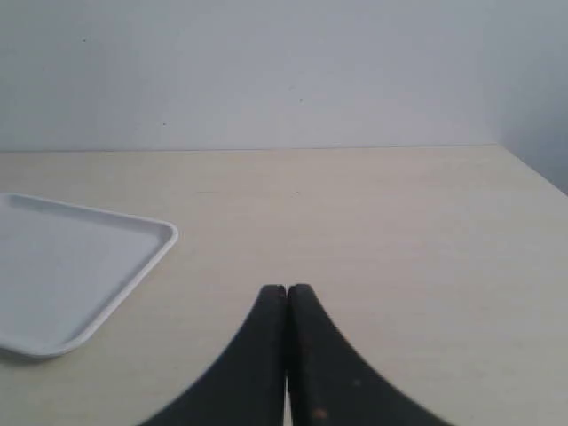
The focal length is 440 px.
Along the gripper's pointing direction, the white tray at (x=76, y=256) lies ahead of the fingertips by 29.8 centimeters.
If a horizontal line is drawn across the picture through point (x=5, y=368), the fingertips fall above it.
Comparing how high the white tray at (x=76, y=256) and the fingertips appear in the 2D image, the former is higher.
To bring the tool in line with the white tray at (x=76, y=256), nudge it left.
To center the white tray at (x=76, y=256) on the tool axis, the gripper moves 20.6 centimeters to the left and 14.0 centimeters down.
